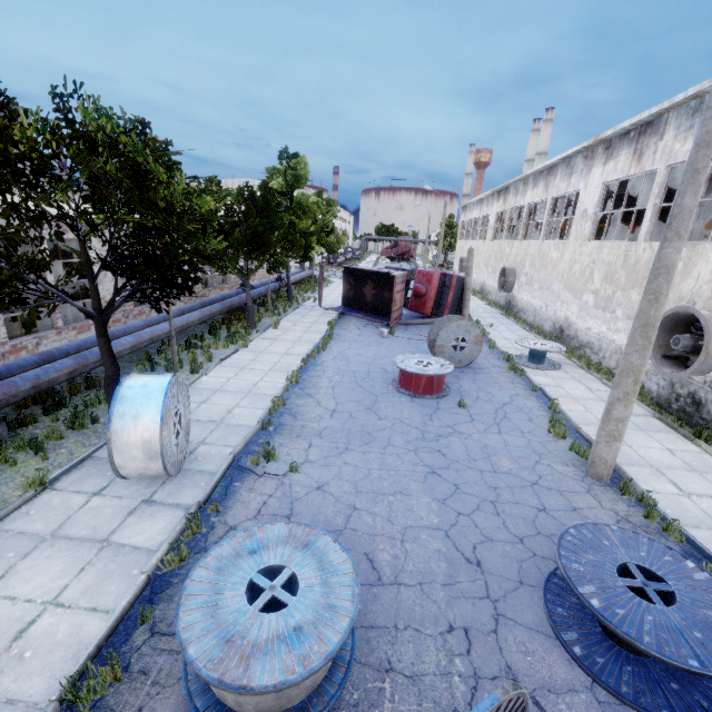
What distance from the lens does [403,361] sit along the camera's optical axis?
12562 mm

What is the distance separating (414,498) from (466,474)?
159cm

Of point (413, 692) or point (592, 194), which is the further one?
point (592, 194)

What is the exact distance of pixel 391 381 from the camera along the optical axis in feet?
42.9

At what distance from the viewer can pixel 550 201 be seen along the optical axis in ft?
72.9

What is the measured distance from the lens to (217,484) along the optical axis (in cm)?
716

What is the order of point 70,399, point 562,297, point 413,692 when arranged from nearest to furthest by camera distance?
point 413,692, point 70,399, point 562,297

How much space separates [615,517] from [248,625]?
7.01 m

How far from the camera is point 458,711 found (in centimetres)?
395

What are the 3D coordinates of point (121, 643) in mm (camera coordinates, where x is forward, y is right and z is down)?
(4383, -2883, 3540)

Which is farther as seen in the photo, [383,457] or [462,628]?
[383,457]

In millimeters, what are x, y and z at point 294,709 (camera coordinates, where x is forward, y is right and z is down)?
(3836, -665, 3806)

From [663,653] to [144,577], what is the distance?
644 centimetres

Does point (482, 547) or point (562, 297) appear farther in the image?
point (562, 297)

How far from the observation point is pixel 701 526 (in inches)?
271

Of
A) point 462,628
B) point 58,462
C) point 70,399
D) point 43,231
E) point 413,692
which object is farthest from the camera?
point 43,231

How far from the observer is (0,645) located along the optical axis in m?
4.29

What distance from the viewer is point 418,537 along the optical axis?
622cm

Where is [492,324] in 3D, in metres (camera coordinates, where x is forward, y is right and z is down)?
(22.81, 8.73, -2.03)

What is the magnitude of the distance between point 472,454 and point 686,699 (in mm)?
5008

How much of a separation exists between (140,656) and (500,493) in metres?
6.50

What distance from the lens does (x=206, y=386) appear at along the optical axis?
1165 centimetres

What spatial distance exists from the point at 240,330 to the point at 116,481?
1187 centimetres
